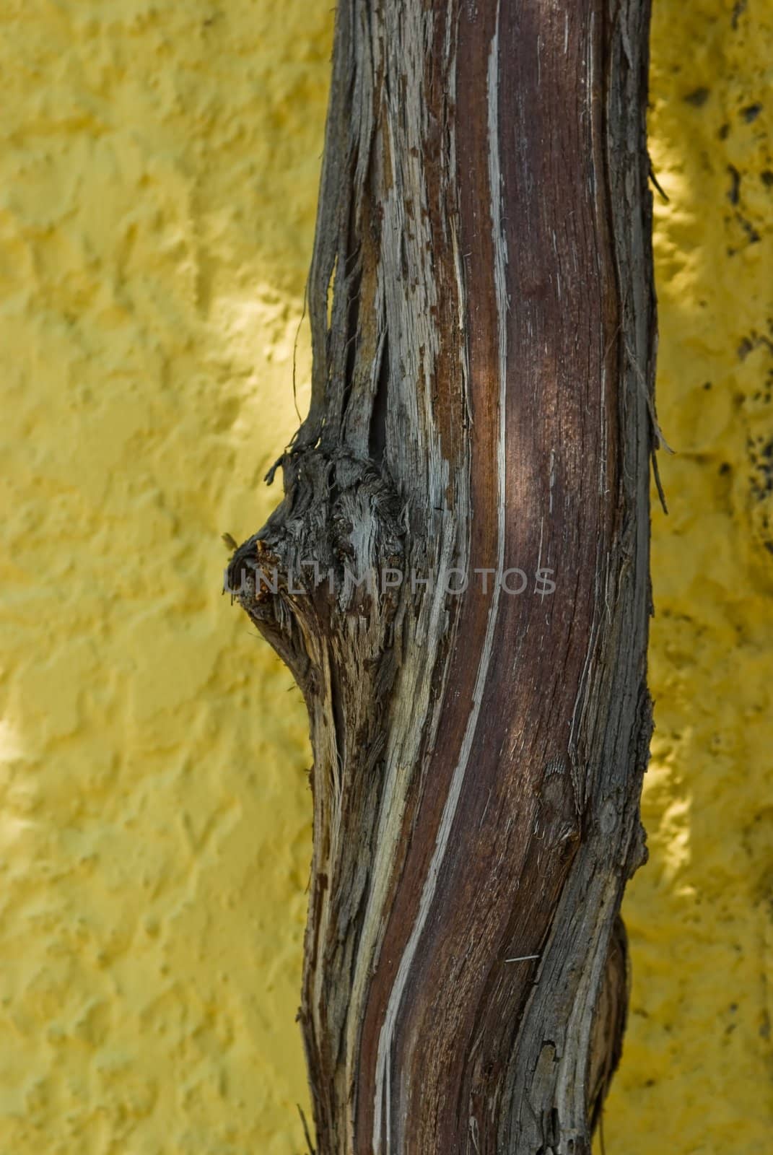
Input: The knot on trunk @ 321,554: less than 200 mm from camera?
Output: No.
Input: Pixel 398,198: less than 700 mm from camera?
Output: Yes.
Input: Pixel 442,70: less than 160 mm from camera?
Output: No.
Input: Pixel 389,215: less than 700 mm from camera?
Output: Yes.
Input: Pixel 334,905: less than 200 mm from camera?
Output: No.
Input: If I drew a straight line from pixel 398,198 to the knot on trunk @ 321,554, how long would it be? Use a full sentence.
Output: Pixel 398,198 and the knot on trunk @ 321,554 are 0.078 m apart.
